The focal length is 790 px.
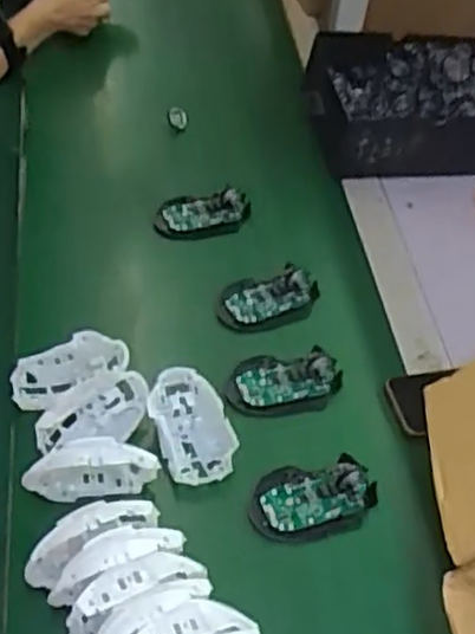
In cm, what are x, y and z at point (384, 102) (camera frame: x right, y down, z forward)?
(18.4, -26.4, 106.1)

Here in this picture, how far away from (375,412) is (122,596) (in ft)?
1.056

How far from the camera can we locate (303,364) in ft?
2.592

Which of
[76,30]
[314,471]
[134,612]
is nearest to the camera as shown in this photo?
[134,612]

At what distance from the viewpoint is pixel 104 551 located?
1.879 ft

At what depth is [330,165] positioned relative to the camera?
3.365 ft

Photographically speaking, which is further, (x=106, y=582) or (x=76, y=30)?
(x=76, y=30)

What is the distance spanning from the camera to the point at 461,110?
3.333 feet

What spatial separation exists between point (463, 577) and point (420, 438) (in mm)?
250

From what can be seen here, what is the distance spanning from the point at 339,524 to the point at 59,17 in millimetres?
843

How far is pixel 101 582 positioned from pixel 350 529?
0.236m

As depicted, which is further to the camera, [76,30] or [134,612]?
[76,30]

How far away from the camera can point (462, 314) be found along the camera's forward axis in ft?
3.148

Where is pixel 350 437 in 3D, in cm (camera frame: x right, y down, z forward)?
(10.5, 11.6, 73.9)

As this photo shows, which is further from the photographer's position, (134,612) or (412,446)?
(412,446)

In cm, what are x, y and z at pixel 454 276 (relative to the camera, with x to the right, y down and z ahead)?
(25.9, -4.3, 98.0)

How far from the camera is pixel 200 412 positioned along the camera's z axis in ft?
2.400

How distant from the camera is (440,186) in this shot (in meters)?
1.027

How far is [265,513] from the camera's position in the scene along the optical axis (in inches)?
26.59

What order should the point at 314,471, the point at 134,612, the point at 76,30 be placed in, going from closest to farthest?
the point at 134,612, the point at 314,471, the point at 76,30

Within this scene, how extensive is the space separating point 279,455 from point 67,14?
0.768m

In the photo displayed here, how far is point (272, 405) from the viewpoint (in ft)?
2.524

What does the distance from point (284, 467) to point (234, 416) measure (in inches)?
2.89
